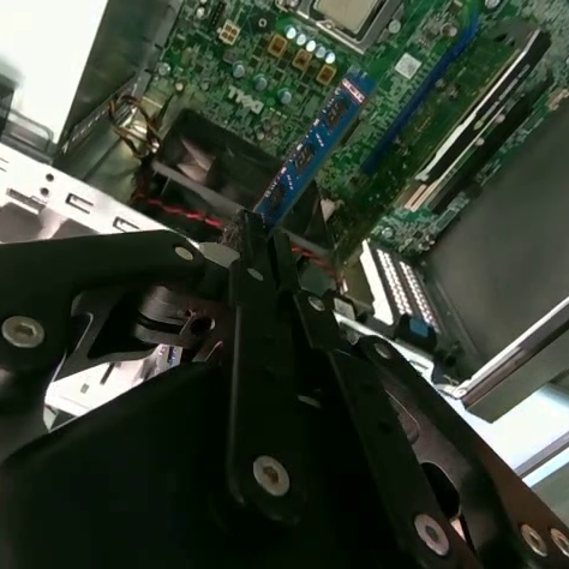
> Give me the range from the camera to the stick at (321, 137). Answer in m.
0.154
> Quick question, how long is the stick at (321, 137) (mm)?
55
